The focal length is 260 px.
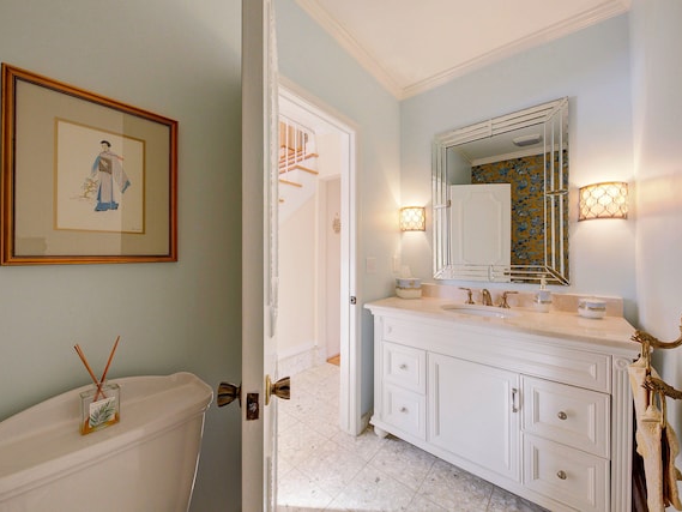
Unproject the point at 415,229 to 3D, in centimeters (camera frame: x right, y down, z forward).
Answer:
(59, -21, 211)

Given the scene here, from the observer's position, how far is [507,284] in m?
1.78

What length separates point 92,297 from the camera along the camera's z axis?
75cm

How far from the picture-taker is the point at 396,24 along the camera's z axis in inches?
61.1

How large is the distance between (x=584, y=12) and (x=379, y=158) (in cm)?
134

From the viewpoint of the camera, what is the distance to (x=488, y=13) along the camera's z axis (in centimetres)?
148

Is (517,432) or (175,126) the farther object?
(517,432)

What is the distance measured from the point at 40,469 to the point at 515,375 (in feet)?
5.32

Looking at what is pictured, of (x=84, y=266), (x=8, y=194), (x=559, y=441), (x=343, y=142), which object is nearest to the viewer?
(x=8, y=194)

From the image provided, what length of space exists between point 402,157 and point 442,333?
148 cm

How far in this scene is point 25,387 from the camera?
25.4 inches

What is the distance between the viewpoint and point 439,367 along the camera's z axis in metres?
1.49

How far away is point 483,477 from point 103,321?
1809 mm

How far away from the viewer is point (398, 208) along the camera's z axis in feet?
7.27

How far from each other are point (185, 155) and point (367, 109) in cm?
139

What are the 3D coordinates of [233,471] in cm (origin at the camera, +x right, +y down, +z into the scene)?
(-43, 85, 103)

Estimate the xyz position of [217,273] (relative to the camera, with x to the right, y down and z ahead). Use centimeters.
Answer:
(-48, 7, 101)

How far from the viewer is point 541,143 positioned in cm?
164

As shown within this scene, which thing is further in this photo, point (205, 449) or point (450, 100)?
point (450, 100)

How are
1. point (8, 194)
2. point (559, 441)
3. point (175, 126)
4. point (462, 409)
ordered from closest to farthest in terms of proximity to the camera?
point (8, 194) → point (175, 126) → point (559, 441) → point (462, 409)

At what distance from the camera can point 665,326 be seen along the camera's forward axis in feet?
2.89

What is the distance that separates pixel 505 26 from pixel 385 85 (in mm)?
793
